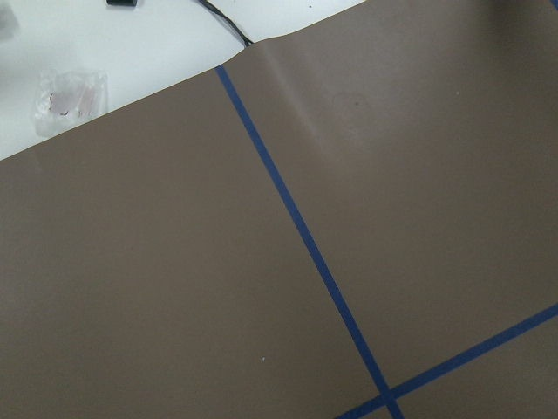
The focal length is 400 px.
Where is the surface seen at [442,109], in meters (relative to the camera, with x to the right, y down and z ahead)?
(0.183, -0.114, 0.453)

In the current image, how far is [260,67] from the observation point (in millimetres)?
470

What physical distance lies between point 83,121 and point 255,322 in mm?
389

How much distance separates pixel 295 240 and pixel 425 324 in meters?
0.153

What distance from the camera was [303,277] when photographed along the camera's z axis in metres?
0.414

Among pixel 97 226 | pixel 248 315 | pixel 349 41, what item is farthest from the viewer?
pixel 349 41

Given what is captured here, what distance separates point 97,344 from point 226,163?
0.227 metres

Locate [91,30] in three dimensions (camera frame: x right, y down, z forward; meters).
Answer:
(-0.286, -0.274, 0.615)

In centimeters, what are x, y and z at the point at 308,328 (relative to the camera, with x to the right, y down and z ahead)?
(2.9, 11.7, 40.2)

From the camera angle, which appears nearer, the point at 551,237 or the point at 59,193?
the point at 551,237

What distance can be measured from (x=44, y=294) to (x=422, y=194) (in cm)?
41.0

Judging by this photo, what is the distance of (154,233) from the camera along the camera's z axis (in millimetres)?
430

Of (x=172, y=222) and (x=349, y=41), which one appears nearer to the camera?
(x=172, y=222)

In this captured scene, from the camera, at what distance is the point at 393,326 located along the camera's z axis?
40.0 centimetres

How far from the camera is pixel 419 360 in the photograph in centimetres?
39.2

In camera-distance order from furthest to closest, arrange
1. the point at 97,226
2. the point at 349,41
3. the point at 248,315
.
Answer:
the point at 349,41
the point at 97,226
the point at 248,315

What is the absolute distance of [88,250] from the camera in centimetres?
42.8

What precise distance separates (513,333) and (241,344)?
0.267 m

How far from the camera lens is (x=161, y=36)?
607mm

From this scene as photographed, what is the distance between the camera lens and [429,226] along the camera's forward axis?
422 mm

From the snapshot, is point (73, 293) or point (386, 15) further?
point (386, 15)

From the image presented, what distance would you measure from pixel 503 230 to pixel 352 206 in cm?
15.7

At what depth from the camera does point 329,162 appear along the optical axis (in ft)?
1.451
